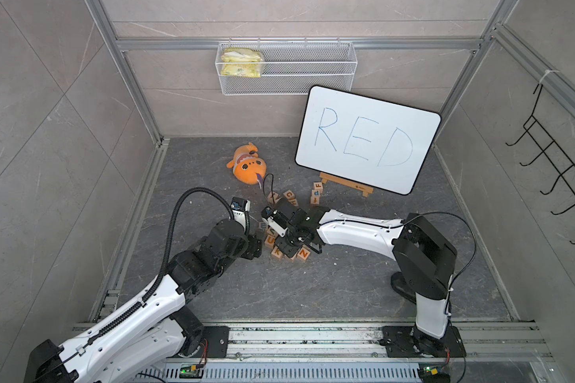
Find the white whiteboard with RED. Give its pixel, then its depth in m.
(344, 135), 0.973 m
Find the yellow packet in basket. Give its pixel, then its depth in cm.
(245, 63), 89.4 cm
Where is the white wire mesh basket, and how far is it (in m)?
(258, 66), 0.894 m
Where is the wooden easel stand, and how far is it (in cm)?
(366, 190), 101.0 cm
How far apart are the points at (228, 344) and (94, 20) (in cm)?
100.0
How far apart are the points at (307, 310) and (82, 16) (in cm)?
104.9
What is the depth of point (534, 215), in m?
0.792
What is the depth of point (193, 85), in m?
1.075
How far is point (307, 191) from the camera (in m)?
1.056
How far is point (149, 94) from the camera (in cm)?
111.5
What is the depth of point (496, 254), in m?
0.926
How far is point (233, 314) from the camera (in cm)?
79.9
